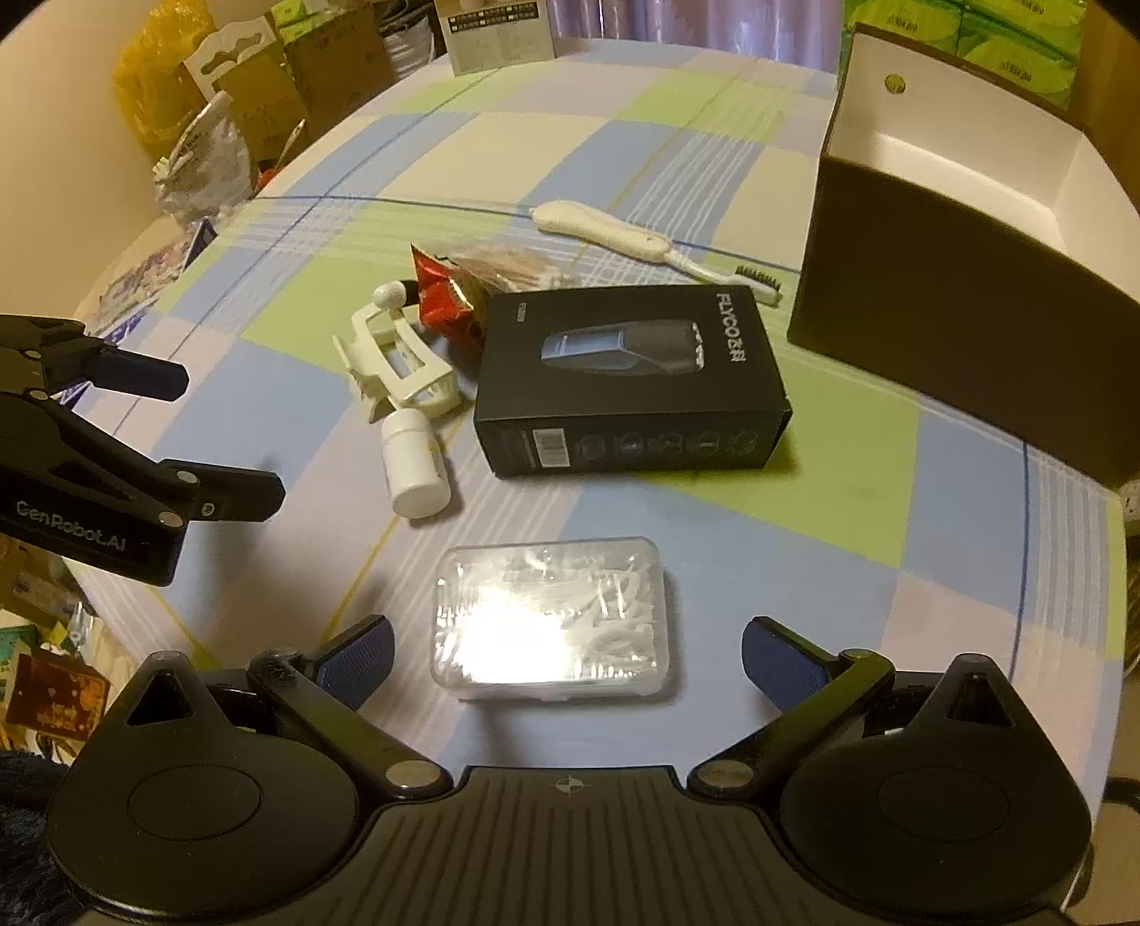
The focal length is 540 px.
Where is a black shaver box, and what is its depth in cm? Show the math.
Position in the image: (631, 380)
Endpoints: (478, 382), (779, 371)
Size in pixels = √((779 − 478)² + (382 − 371)²) = 301 px
Real size ≈ 12.7 cm
Distance from the camera = focal length × real size ÷ size in pixels = 540 × 12.7 ÷ 301 = 22.8 cm
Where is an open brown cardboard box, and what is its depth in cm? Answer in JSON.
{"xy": [961, 249], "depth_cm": 16.1}
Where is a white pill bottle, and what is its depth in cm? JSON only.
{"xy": [413, 464], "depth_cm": 22.8}
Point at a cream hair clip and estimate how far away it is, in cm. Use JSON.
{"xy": [400, 367], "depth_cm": 26.4}
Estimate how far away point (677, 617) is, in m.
0.210
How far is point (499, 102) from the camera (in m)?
0.462
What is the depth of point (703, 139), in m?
0.379
